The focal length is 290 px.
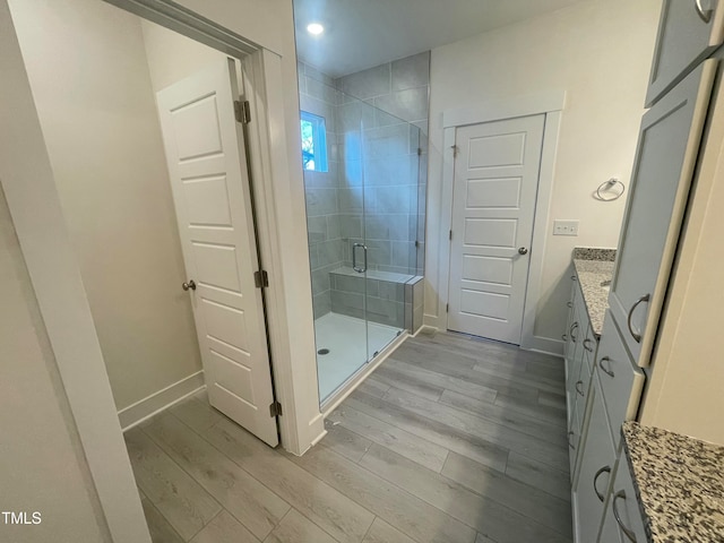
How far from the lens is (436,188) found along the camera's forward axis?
2.95 m

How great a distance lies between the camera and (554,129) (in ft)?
7.65

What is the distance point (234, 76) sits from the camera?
1316mm

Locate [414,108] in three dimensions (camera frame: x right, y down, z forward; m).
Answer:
(0.53, -1.65, 2.90)

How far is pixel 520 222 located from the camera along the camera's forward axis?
2613 millimetres

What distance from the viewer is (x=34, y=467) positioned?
77 cm

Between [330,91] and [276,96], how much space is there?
2.11 metres

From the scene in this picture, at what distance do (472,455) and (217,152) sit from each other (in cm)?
218

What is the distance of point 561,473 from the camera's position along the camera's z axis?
1.56 m

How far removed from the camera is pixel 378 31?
7.70 feet

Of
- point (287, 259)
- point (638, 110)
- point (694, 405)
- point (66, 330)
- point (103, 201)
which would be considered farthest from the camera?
point (638, 110)

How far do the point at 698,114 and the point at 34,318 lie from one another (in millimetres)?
1534

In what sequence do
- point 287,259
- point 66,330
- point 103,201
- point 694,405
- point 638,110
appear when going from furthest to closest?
point 638,110
point 103,201
point 287,259
point 66,330
point 694,405

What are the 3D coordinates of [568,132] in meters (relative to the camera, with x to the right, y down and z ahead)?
(1.66, -1.12, 2.31)

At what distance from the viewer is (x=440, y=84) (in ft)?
8.90

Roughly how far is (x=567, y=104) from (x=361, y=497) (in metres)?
3.07

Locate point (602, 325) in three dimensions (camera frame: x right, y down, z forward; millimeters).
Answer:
(996, 223, 1189)

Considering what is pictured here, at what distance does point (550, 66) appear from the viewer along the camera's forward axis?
7.45 ft

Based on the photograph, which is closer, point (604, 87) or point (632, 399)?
point (632, 399)

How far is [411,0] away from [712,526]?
2769 mm

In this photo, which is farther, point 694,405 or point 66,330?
point 66,330

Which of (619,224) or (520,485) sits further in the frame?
(619,224)

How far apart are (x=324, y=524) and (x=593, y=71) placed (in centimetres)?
339
